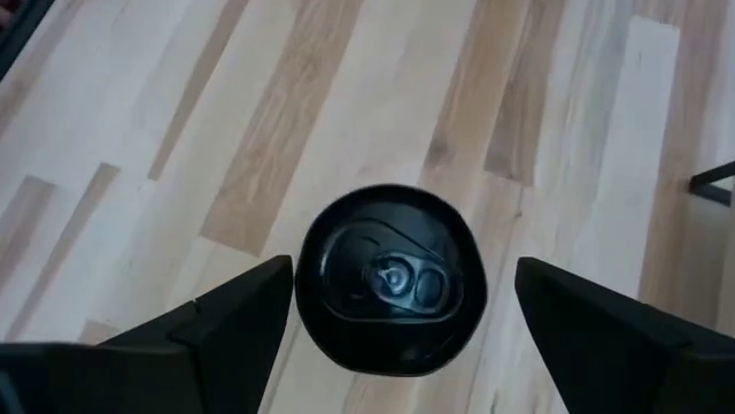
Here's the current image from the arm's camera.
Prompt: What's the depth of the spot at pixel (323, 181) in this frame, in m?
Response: It's 0.274 metres away.

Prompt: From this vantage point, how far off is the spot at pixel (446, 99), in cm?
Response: It's roughly 29.4 centimetres from the lens.

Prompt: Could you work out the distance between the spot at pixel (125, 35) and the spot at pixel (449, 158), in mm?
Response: roughly 275 millimetres

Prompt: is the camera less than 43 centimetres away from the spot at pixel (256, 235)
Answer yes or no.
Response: yes

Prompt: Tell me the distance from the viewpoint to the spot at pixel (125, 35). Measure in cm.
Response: It's roughly 29.5 centimetres from the lens.

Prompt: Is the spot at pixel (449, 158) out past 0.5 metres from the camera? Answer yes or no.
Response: no

